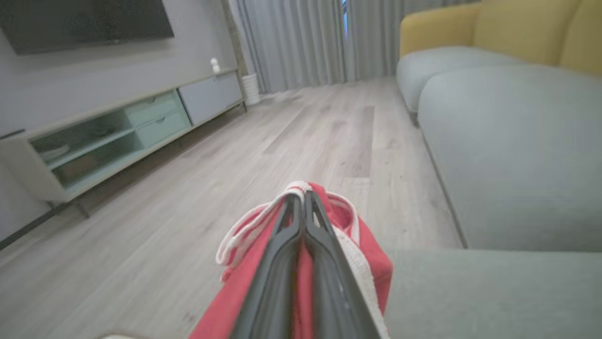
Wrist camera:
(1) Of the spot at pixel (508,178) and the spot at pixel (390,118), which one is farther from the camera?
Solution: the spot at pixel (390,118)
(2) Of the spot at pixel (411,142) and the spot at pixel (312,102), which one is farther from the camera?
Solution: the spot at pixel (312,102)
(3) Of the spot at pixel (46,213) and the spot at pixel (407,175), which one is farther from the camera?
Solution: the spot at pixel (46,213)
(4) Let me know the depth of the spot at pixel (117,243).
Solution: 1.0 m
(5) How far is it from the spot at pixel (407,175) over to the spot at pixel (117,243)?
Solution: 1.4 m
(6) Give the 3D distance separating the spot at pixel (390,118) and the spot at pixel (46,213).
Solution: 2.3 m
